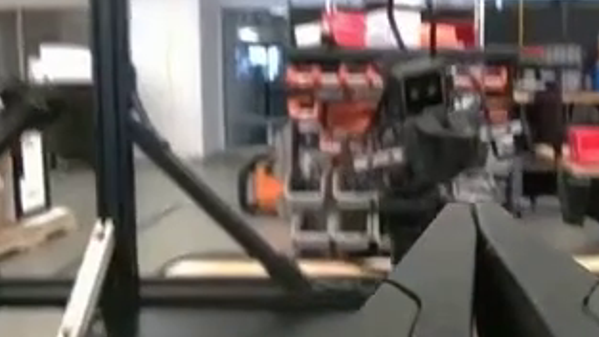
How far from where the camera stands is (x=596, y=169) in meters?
2.11

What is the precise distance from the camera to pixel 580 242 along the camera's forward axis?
112.68 inches

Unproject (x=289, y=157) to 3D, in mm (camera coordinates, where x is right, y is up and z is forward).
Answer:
(-27, 42, 2358)

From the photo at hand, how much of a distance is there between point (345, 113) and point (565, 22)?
2124 millimetres

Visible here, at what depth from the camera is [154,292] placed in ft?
2.55

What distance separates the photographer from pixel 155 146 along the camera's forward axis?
747mm

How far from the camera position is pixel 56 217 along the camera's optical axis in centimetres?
385.5

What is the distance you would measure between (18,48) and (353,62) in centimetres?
356.0

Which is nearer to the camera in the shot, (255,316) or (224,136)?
(255,316)

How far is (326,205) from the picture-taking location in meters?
2.32

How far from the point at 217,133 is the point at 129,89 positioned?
4.20 metres

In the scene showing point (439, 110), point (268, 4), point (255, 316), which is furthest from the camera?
point (268, 4)

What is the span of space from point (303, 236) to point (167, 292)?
1.55 meters

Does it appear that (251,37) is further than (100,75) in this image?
Yes

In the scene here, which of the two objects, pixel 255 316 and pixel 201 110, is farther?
pixel 201 110

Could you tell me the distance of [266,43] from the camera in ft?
15.82

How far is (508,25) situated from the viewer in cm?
381.7

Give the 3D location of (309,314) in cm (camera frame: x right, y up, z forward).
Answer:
(1.4, -16.3, 71.2)

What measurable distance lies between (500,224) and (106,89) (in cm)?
69.2

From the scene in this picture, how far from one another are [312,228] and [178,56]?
116.57 inches

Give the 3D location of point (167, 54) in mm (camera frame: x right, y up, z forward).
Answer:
(-993, 885, 4948)

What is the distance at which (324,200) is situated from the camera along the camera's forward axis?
2.32 m

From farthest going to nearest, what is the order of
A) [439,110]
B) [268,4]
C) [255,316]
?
1. [268,4]
2. [255,316]
3. [439,110]
